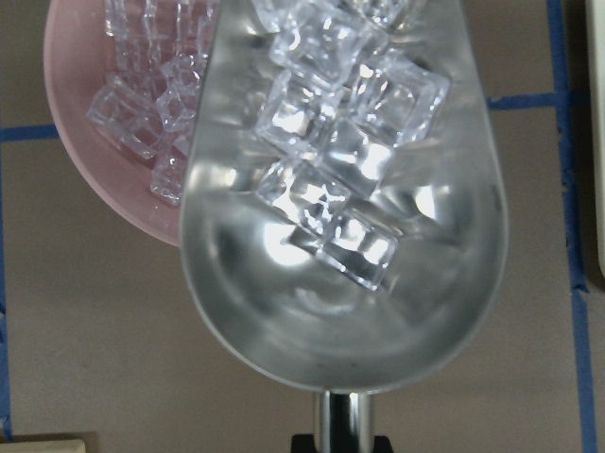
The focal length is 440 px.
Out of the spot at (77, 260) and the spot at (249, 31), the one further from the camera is the spot at (77, 260).
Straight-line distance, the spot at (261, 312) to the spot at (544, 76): 10.7 in.
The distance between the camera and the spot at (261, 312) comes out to 5.5 in.
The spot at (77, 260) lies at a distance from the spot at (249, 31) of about 8.5 in.
